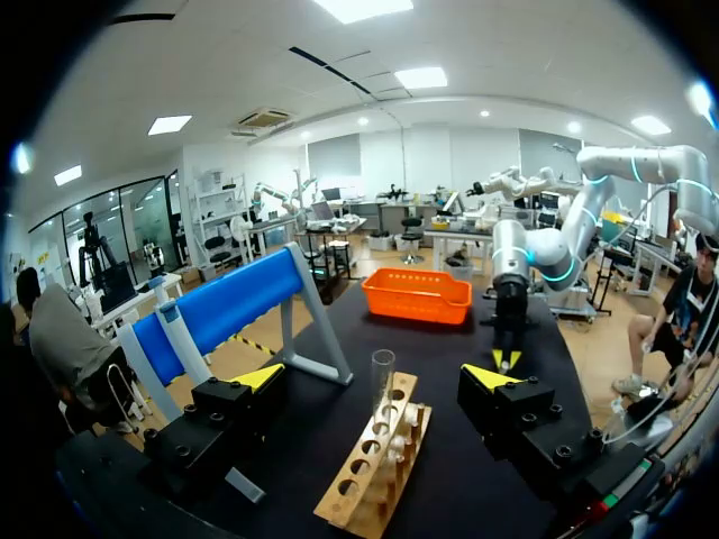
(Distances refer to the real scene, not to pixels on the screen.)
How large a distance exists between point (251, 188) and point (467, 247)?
4.59 m

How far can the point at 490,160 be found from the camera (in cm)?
415.9

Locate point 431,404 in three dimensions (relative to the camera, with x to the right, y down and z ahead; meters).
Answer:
(0.107, 0.218, 0.371)

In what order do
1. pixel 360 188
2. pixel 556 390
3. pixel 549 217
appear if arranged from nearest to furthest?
pixel 556 390 < pixel 549 217 < pixel 360 188

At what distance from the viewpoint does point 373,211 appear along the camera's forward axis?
211.57 inches

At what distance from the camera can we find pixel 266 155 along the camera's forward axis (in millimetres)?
4743

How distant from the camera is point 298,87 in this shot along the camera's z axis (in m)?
2.22

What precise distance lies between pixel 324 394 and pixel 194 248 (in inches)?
189.47

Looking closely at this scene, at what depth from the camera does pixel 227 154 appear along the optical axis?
3.81 meters

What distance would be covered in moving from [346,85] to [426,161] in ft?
8.87

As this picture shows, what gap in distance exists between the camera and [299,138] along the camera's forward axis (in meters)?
4.80

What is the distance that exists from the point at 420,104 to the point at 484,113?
4.055 ft

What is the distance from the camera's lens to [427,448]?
289 millimetres

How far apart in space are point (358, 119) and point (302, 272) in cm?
475.3

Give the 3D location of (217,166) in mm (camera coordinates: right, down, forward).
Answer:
(-3105, -2316, 3685)

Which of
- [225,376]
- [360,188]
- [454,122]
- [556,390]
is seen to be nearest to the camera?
[556,390]

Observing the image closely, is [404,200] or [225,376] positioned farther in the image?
[404,200]

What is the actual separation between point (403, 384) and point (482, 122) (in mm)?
5374

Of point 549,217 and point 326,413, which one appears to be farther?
point 549,217

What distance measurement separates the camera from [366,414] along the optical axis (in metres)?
0.36

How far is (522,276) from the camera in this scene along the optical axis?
0.44m

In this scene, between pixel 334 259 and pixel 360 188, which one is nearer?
pixel 334 259

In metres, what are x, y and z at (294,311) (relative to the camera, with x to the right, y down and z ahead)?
(-0.749, 0.302, 2.262)
